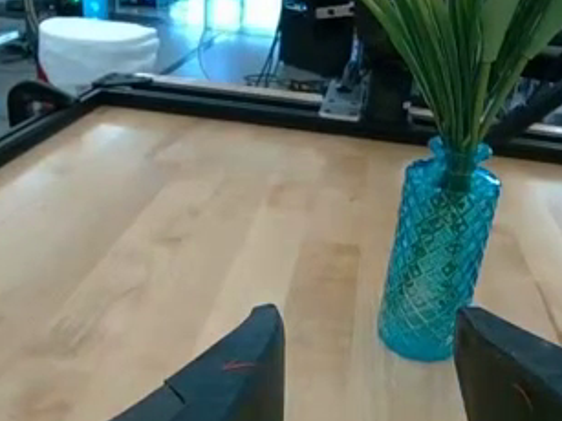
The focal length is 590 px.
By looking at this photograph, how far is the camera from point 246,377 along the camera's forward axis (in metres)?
0.076

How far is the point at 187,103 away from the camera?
783mm

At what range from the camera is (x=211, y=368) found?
0.079m

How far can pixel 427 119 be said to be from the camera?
760 millimetres

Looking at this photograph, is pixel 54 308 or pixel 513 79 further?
pixel 54 308

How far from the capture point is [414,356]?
1.187ft

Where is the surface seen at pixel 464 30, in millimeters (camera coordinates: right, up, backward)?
(89, 87, -285)

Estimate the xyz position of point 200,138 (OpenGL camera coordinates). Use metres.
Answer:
(-0.092, 0.083, -0.701)

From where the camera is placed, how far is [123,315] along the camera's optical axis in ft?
1.265

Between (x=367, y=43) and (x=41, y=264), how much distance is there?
435 mm

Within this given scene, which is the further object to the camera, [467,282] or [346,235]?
[346,235]

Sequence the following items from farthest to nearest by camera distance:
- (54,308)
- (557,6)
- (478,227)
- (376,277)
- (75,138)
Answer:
(75,138) > (376,277) > (54,308) > (478,227) > (557,6)

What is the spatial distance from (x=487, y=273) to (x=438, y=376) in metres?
0.143

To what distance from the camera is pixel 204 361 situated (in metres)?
0.082

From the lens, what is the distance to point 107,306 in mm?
393

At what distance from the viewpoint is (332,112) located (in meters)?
0.768

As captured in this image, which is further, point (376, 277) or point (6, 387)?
point (376, 277)

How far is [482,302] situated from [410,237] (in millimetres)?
116

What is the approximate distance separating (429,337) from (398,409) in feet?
0.177

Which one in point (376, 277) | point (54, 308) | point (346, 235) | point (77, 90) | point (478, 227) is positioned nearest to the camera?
point (478, 227)

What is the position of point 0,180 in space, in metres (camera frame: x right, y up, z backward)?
(-0.256, 0.027, -0.561)

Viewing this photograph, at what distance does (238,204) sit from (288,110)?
0.264 metres

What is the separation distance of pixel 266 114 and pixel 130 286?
1.322 ft
